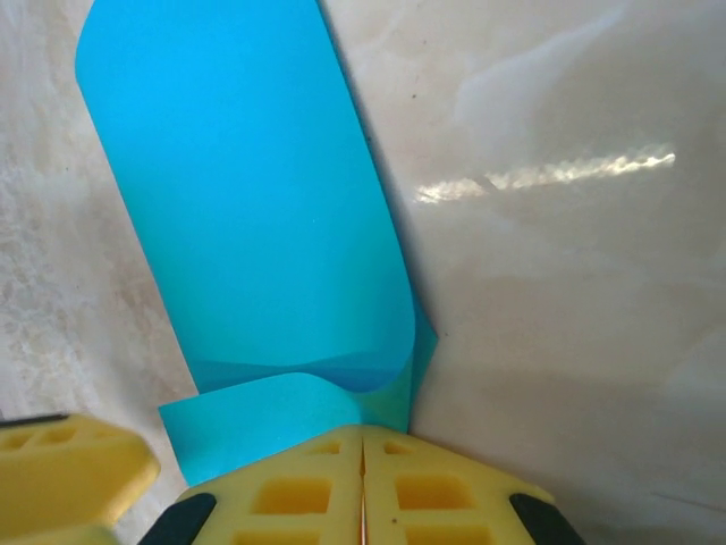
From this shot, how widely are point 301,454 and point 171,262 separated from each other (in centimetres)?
7.6

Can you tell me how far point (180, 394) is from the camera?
0.492 feet

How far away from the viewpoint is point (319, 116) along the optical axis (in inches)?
3.11

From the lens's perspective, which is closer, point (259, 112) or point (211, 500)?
point (211, 500)

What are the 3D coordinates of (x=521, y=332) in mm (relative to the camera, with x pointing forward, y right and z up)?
(65, 23, -8)

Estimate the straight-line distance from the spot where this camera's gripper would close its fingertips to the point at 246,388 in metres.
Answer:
0.041

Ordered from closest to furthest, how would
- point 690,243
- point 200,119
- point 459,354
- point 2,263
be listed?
point 690,243
point 459,354
point 200,119
point 2,263

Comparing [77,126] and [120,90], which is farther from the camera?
[77,126]

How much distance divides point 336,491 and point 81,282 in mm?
170

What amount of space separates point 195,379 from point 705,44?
0.139 metres

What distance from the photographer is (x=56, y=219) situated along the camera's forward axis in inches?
7.34

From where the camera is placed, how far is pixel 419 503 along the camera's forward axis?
0.072 m

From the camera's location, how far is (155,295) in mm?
142

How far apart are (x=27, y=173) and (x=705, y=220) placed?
23.9 centimetres

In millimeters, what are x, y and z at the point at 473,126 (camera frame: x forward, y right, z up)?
(62, 15, 21)

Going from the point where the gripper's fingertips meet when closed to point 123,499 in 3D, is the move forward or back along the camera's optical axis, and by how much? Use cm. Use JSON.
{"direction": "forward", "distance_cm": 3.4}

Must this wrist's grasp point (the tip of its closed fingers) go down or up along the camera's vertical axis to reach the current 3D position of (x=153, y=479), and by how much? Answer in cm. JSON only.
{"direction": "down", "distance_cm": 2.4}

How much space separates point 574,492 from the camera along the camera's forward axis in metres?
0.066

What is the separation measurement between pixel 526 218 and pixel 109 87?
0.402ft

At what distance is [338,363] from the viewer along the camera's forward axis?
9.3 centimetres

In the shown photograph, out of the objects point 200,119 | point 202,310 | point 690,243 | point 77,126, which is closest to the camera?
point 690,243

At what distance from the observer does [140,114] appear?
118 mm

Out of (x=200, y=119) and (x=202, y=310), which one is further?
(x=202, y=310)

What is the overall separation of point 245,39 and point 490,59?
5.0 centimetres

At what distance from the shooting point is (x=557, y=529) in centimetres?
5.5

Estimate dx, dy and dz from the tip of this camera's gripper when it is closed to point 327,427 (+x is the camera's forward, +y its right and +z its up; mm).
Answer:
(6, -9, 2)

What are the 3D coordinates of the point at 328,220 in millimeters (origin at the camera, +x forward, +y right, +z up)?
(85, -7, 11)
